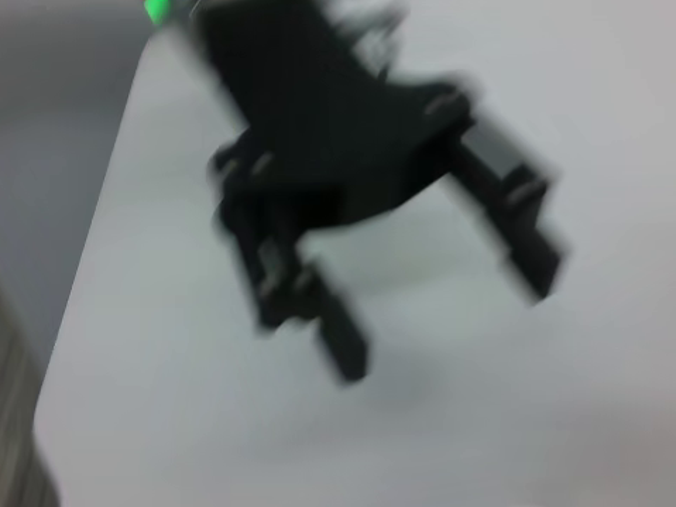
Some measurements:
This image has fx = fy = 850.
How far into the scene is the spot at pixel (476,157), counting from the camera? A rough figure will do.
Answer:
28 centimeters
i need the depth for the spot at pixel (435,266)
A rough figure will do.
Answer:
42 centimeters
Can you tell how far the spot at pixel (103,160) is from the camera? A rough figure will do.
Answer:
76 centimeters
